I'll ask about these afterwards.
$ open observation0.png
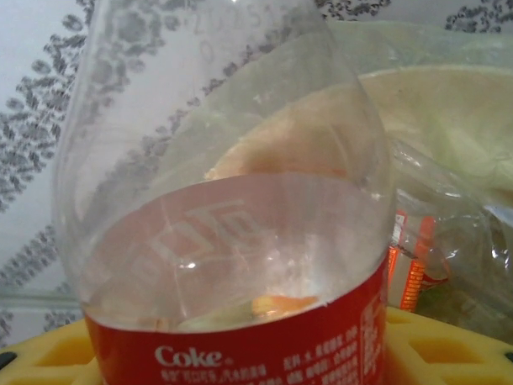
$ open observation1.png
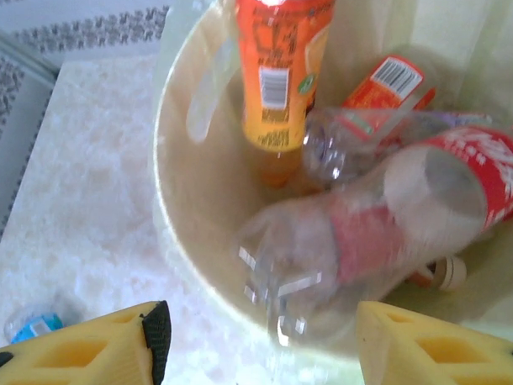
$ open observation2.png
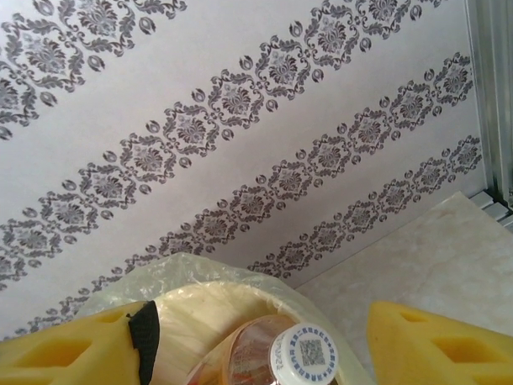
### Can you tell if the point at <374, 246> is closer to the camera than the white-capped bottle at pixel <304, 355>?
no

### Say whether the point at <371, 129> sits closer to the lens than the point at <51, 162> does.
no

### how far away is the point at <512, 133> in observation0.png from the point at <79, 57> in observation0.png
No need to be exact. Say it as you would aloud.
thirty-four centimetres

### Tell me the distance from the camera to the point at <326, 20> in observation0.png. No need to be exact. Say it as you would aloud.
thirty-two centimetres

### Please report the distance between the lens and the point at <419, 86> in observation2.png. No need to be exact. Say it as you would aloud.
forty centimetres

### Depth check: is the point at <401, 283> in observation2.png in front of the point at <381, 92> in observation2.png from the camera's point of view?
no

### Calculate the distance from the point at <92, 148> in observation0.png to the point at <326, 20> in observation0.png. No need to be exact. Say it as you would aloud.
twenty-eight centimetres

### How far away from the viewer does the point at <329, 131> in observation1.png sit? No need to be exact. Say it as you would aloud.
twenty-four centimetres

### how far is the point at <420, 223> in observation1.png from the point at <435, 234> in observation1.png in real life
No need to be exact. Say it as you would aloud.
one centimetre

